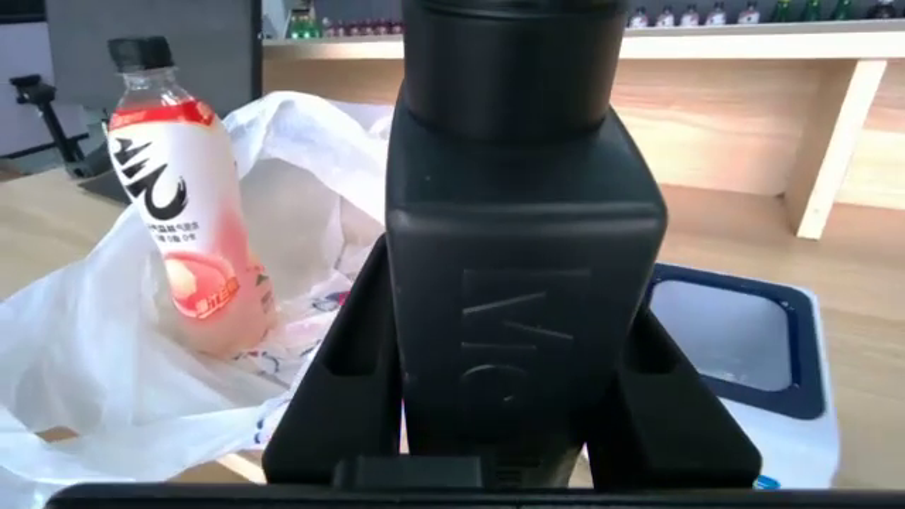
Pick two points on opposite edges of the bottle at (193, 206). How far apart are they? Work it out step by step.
Real size: about 20.6 cm
Edge pixels: (124, 39), (251, 346)
Apparent size = sqrt((251 - 124)^2 + (346 - 39)^2) = 332 px
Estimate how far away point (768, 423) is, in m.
0.198
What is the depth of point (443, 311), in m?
0.062
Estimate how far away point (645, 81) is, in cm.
52.5
